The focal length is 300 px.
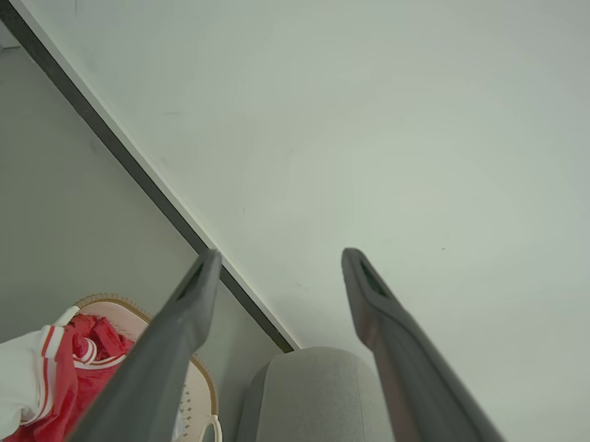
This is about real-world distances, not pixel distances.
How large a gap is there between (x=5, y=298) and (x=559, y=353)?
1.444m

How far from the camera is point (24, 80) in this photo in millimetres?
555

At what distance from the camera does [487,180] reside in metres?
0.699

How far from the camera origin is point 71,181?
0.566 m

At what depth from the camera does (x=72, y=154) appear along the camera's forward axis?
592 millimetres

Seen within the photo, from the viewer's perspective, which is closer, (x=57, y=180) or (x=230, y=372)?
(x=57, y=180)

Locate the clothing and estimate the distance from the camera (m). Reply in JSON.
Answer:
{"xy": [64, 374], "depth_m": 0.262}

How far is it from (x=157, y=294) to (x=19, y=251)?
0.908 feet

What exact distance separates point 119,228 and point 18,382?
43.4 cm

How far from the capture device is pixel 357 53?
1.913 ft

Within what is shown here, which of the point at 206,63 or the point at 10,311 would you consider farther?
the point at 206,63

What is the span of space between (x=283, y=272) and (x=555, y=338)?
34.46 inches

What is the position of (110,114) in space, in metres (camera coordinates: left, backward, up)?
(0.413, -0.648, 0.241)

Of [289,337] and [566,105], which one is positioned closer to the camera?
[566,105]

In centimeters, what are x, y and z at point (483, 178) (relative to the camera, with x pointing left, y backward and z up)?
(-42.1, -69.7, 9.4)

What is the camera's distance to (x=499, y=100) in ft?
2.020

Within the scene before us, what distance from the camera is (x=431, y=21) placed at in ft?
1.819

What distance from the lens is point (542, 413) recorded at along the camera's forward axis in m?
1.151
